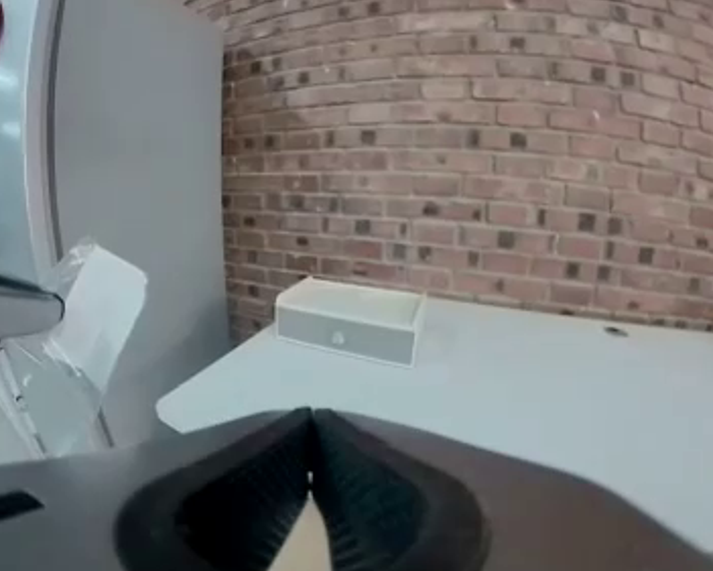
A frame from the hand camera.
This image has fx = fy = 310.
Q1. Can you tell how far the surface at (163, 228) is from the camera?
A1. The surface at (163, 228) sits about 0.63 metres away.

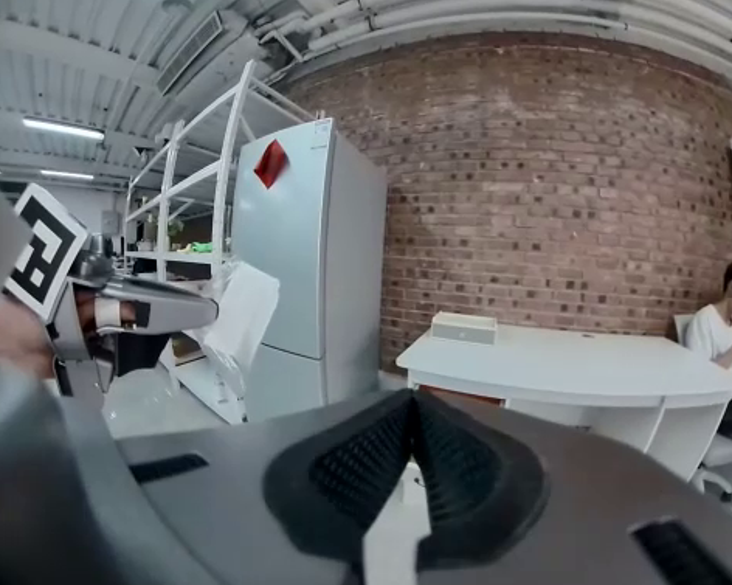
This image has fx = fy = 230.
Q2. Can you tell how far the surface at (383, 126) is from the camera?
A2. The surface at (383, 126) sits about 1.24 metres away.

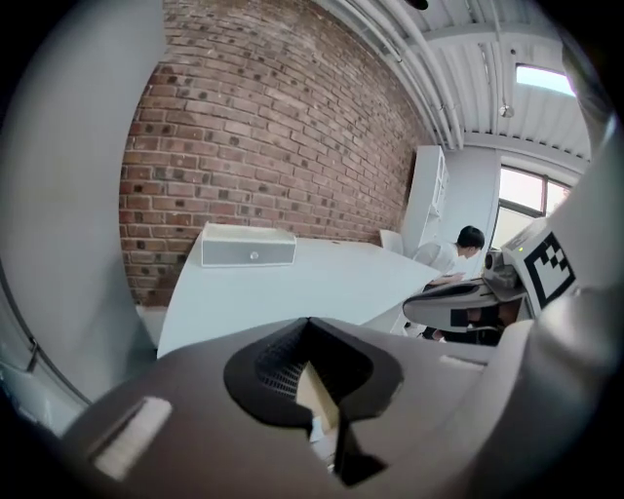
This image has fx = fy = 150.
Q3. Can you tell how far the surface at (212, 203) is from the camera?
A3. The surface at (212, 203) sits about 0.55 metres away.

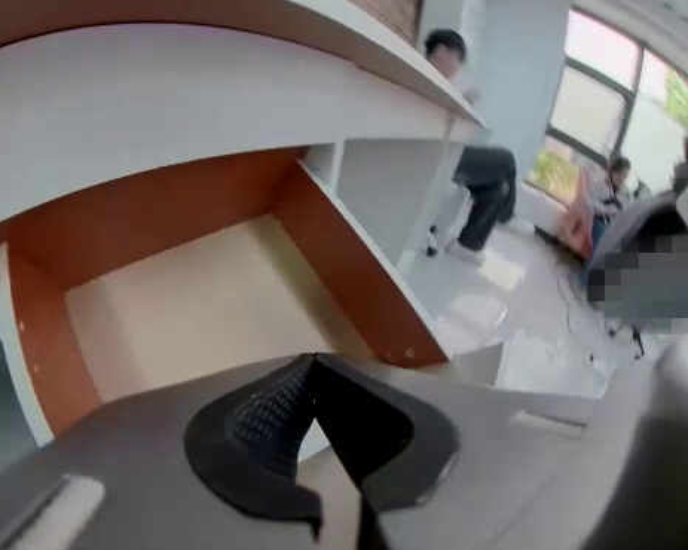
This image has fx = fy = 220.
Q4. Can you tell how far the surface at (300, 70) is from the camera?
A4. The surface at (300, 70) sits about 0.12 metres away.

